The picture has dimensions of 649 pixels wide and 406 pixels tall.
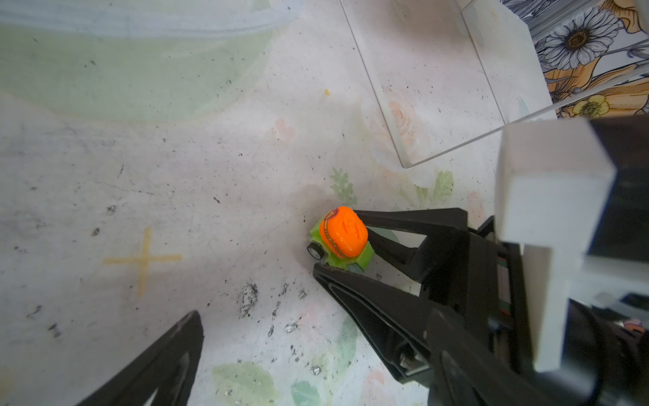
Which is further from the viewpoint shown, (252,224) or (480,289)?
(252,224)

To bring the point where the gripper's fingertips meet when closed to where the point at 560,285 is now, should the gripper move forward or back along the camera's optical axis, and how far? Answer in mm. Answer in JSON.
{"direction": "back", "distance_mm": 19}

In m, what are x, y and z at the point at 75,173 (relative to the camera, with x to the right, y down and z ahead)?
(-0.121, -0.010, 0.114)

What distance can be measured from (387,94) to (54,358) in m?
0.295

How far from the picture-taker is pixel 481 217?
287 mm

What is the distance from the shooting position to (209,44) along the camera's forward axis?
162 millimetres

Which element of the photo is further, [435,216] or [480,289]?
[435,216]

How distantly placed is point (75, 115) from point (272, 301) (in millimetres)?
145

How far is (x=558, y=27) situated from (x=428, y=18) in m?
0.550

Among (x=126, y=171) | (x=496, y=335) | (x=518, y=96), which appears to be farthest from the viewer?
(x=518, y=96)

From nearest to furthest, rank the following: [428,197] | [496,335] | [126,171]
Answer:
[496,335], [126,171], [428,197]

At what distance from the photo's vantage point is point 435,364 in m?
0.092

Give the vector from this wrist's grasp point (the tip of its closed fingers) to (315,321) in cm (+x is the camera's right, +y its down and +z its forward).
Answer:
(0.0, 3.1, 6.4)

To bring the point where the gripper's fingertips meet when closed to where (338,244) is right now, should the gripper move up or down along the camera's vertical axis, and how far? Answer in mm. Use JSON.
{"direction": "up", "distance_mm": 22}

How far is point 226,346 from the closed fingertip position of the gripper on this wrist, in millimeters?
69

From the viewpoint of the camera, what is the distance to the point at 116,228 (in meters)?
0.118

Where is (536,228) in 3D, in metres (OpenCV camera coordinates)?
(0.066, 0.009, 0.068)

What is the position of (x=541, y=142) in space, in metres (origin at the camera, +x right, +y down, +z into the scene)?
(0.066, -0.015, 0.068)

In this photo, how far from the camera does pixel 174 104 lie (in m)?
0.143

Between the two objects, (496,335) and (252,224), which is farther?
(252,224)

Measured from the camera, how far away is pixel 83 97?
0.122 m

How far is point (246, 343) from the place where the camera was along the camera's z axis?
5.32 inches

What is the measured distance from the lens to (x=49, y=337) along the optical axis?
99mm

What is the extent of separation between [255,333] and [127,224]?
91mm

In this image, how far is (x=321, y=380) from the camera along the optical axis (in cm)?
15.1

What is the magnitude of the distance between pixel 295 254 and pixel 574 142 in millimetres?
141

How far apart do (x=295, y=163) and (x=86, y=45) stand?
135 mm
